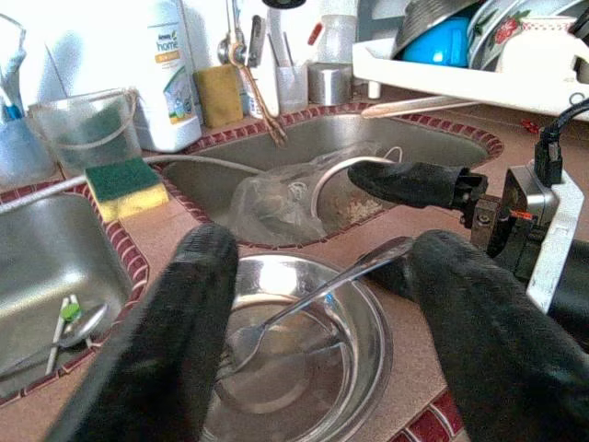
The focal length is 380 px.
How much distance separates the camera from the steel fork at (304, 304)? 0.229 meters.
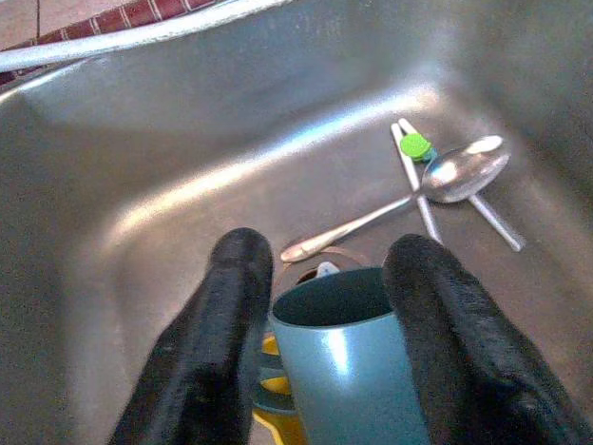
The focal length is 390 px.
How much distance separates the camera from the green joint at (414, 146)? 0.312 meters.
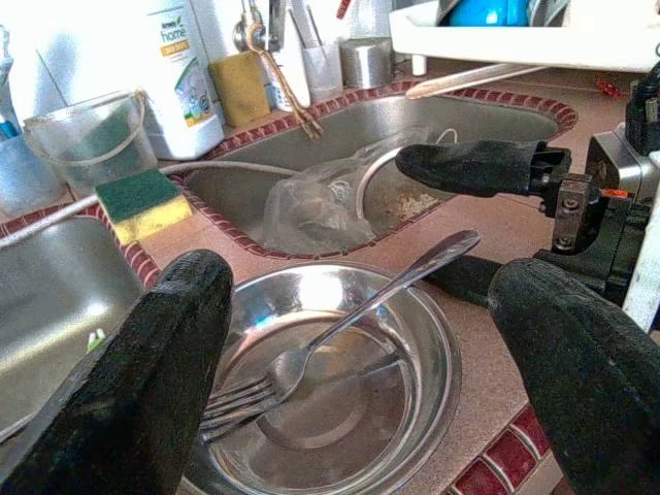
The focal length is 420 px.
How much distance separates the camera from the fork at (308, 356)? 0.219 meters.
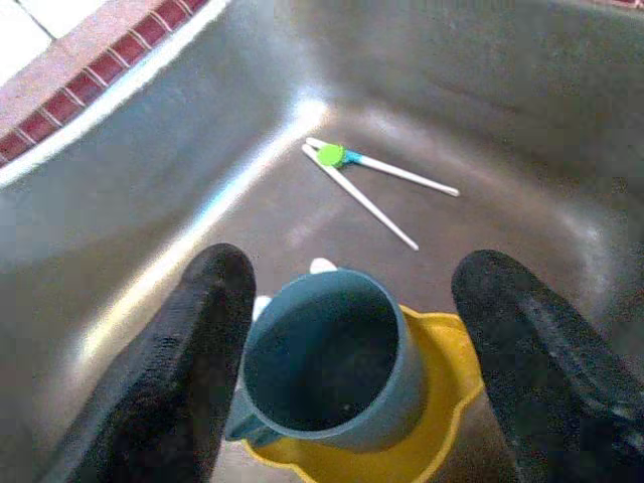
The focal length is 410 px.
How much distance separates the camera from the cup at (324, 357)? 0.250 meters.
